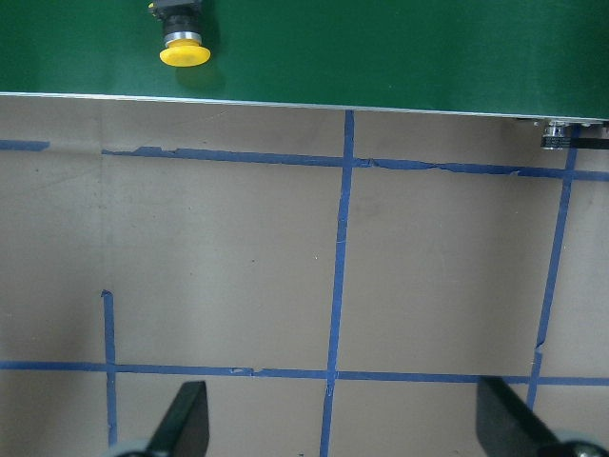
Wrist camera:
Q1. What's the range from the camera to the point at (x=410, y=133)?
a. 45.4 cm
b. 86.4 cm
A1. a. 45.4 cm

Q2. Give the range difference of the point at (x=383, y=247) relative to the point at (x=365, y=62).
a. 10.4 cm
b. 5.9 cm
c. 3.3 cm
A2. a. 10.4 cm

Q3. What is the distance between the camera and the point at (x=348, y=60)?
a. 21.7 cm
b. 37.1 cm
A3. b. 37.1 cm

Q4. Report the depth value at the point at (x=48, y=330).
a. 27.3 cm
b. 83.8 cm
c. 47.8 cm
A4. c. 47.8 cm

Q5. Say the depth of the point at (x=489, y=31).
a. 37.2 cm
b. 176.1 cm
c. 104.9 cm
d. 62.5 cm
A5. a. 37.2 cm

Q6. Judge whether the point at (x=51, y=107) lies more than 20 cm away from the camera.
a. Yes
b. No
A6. a. Yes

